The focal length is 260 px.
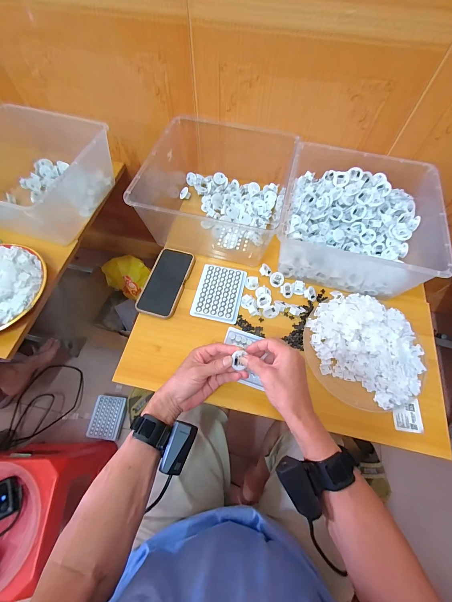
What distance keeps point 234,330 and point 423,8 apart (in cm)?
57.5

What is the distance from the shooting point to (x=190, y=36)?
0.453 m

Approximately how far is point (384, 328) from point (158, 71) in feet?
2.174

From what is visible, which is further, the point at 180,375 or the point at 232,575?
the point at 180,375

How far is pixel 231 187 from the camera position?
2.163 ft

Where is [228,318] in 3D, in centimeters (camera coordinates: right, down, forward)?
(0.4, 3.5, 52.2)

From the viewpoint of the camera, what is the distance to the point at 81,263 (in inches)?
46.33

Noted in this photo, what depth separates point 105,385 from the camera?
35.50 inches

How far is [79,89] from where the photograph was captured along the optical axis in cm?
56.7

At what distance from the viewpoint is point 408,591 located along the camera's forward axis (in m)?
0.261

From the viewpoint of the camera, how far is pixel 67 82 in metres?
0.560

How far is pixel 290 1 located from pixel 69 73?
0.451 metres

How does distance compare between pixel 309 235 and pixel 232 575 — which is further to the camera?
pixel 309 235

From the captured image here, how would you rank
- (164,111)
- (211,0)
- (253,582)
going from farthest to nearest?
(164,111) → (211,0) → (253,582)

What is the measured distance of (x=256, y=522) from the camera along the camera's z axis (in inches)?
16.34

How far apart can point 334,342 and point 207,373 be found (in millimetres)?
251

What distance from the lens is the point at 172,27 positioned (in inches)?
17.61

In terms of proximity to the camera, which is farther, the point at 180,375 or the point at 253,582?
the point at 180,375

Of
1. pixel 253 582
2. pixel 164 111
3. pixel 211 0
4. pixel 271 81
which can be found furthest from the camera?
pixel 164 111

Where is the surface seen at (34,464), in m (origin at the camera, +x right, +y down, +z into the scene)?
(-0.423, 0.360, 0.574)

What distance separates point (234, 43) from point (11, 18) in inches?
15.93

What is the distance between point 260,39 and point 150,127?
295 mm

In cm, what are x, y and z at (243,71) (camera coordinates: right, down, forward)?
(3.2, -42.9, 48.5)
